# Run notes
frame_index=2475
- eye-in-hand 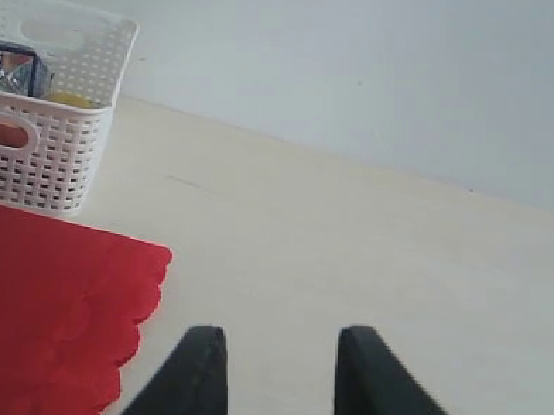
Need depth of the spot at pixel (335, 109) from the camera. 26.7 inches
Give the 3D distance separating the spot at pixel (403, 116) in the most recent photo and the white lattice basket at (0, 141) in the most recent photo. 15.0 inches
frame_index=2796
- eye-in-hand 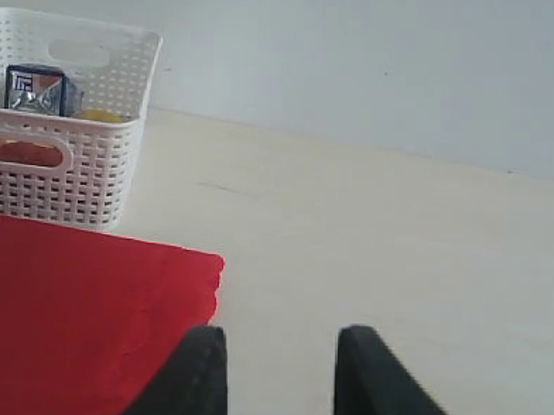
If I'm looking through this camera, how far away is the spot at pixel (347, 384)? 4.1 inches
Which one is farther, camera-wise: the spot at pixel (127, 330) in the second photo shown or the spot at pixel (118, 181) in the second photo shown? The spot at pixel (118, 181) in the second photo shown
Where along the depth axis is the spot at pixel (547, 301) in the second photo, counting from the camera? 20.4 inches
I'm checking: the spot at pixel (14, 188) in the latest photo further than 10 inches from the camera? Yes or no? Yes
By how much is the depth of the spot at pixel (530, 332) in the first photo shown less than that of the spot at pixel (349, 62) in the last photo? 5.0 inches
